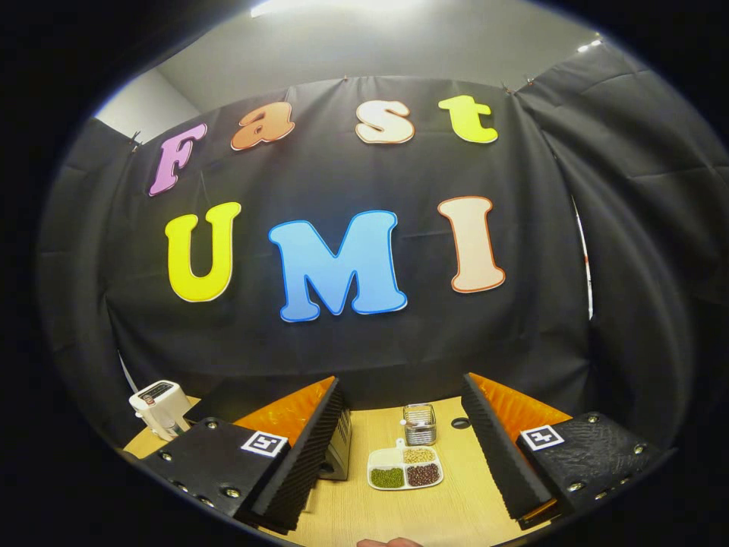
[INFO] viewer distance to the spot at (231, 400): 24.4 inches
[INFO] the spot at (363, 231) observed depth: 24.5 inches
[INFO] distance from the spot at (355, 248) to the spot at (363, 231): 2.1 inches
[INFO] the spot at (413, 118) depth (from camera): 24.4 inches
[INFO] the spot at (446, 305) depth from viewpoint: 24.5 inches
